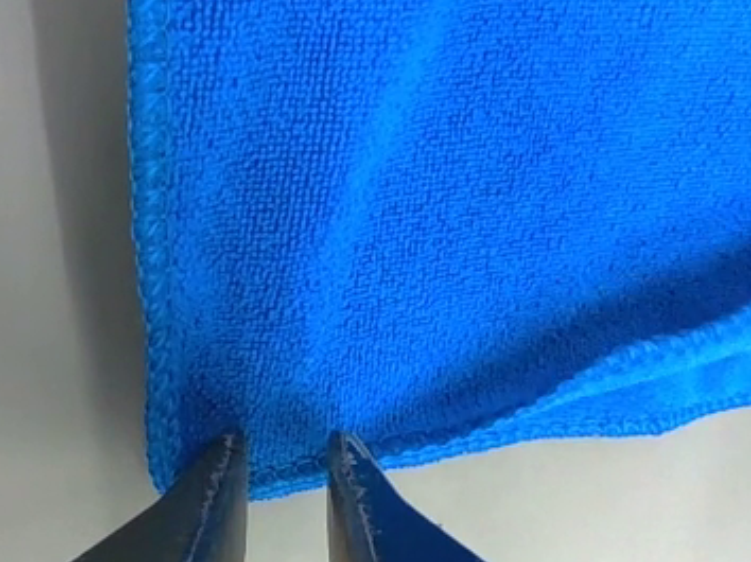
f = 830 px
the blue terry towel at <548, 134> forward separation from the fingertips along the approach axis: 4.5 cm.
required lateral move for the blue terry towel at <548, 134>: Right.
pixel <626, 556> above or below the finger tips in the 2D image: Below.
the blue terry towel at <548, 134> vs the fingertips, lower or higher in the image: Higher.
